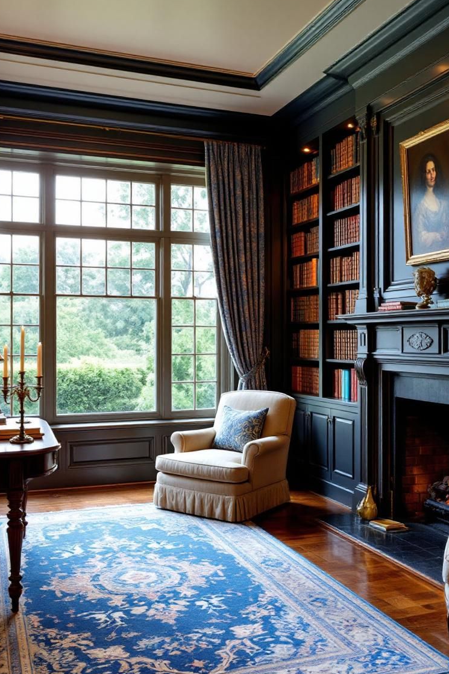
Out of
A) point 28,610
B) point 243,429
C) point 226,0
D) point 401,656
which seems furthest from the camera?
point 243,429

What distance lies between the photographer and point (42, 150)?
5736 mm

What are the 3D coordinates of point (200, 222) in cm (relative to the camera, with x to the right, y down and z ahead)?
(-25, -116, 646)

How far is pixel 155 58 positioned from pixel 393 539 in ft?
13.4

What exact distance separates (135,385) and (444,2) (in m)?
4.15

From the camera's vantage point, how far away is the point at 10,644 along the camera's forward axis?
2.91m

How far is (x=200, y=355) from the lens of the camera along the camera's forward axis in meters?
6.45

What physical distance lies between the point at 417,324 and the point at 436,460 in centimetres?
122

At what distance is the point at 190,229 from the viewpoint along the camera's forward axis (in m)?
6.42

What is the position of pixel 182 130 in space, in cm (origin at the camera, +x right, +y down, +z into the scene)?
(-41, -199, 608)

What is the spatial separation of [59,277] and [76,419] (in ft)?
4.39

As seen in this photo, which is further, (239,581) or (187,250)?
(187,250)

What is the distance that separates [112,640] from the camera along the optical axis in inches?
116

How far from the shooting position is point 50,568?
3.87 metres

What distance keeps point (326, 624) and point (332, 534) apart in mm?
1436

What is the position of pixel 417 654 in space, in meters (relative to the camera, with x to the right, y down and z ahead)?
(0.83, 1.37, 2.78)

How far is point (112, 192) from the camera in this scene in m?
6.20

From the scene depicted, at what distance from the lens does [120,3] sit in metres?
4.25

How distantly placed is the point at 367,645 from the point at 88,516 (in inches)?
106

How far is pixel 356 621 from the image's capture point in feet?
10.2

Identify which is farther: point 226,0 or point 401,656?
point 226,0

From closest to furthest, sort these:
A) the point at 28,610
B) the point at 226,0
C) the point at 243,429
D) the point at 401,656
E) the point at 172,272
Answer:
1. the point at 401,656
2. the point at 28,610
3. the point at 226,0
4. the point at 243,429
5. the point at 172,272

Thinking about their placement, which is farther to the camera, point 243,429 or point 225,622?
point 243,429
